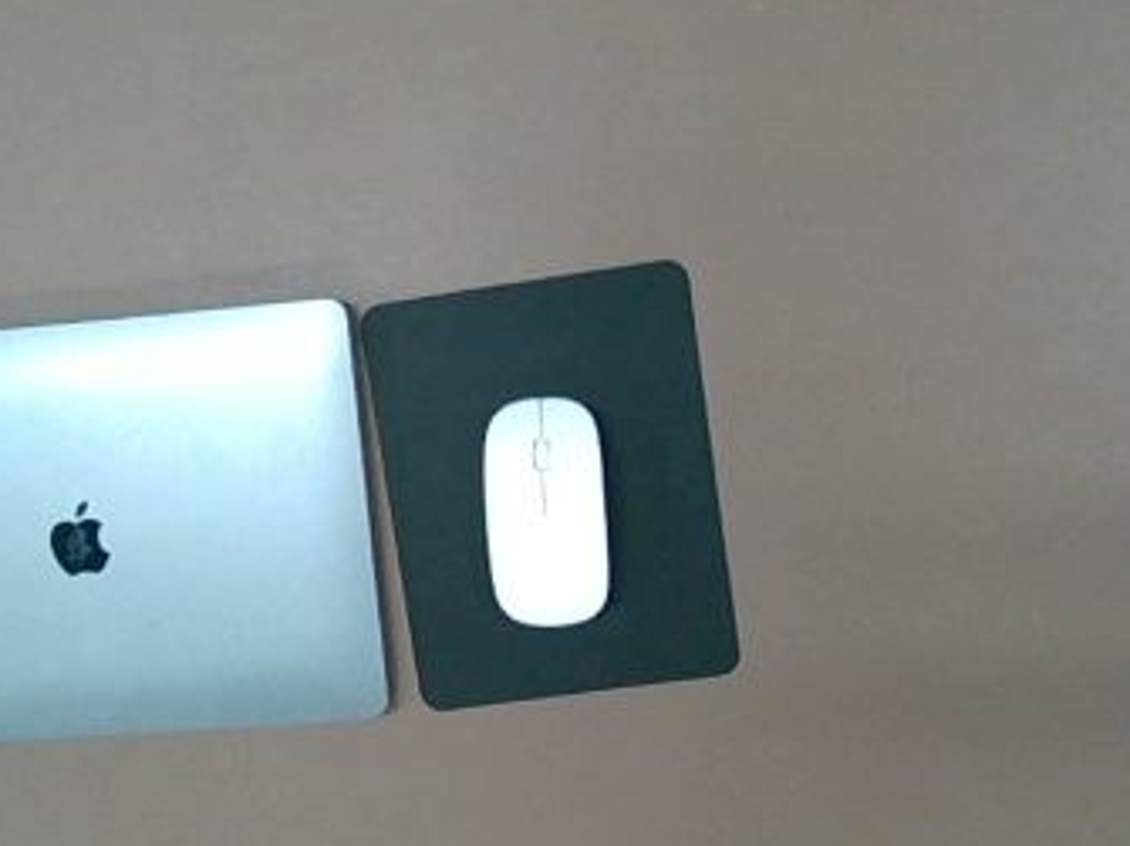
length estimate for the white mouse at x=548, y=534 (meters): 0.11
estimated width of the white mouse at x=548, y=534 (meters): 0.06
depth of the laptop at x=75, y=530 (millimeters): 662
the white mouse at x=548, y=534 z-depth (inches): 25
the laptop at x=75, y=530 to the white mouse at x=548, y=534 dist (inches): 10
